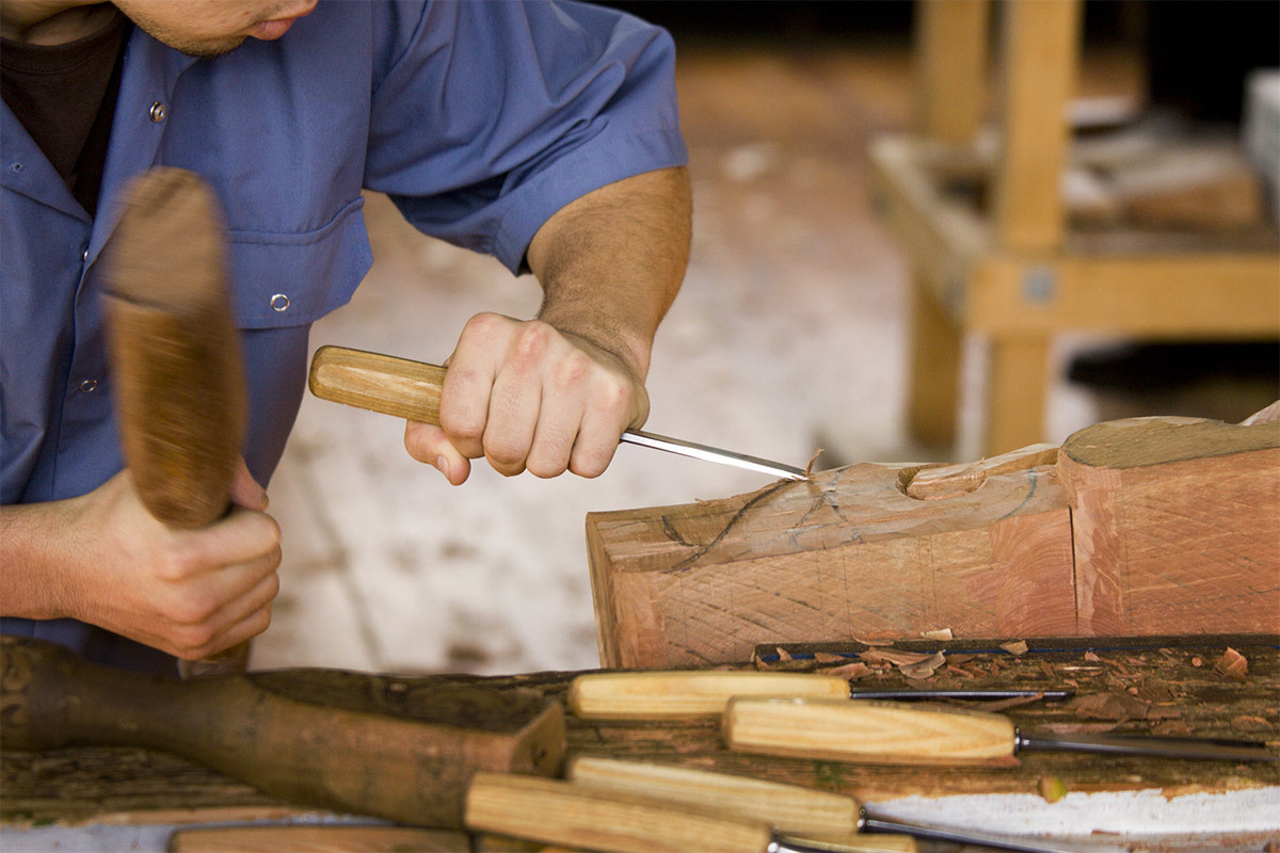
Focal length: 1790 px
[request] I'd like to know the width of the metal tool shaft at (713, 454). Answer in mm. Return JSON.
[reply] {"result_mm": 9}
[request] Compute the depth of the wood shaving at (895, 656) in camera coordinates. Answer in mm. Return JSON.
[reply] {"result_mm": 1013}
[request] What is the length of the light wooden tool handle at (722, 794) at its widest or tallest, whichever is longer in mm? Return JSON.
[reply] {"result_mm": 143}
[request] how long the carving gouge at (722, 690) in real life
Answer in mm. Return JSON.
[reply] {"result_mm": 268}
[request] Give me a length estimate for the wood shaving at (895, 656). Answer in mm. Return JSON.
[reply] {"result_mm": 46}
